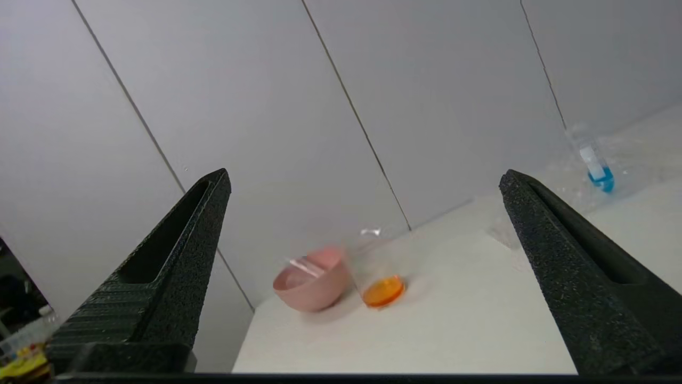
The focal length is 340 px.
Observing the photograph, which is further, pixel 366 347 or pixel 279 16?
pixel 279 16

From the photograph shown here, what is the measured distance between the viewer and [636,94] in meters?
0.726

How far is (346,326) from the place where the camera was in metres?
0.528

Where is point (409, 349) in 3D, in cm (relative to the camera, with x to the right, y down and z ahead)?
(8.9, 19.6, 42.1)

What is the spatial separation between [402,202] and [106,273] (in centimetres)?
68.9

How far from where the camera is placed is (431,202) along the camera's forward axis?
0.766m

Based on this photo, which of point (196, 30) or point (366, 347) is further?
point (196, 30)

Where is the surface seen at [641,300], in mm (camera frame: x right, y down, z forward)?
(60, 22, 67)

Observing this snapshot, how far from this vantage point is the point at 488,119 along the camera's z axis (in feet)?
2.396

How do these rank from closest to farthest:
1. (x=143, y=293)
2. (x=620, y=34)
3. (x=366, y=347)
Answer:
(x=143, y=293) < (x=366, y=347) < (x=620, y=34)

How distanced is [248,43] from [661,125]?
78.7 centimetres

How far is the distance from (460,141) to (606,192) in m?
0.287

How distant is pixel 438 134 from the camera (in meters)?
0.734

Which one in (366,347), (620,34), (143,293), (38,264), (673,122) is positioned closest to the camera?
(143,293)

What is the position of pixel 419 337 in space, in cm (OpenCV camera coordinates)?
(10.4, 18.6, 43.2)

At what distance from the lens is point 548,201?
0.097 meters

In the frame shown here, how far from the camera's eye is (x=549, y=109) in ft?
2.394

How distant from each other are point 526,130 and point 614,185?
24.8 cm

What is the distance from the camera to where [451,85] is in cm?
71.3

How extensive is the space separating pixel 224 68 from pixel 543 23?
654 millimetres

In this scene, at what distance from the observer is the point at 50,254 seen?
76.0 cm

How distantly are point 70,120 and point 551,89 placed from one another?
100.8 cm

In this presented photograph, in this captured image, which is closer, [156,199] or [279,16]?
[279,16]
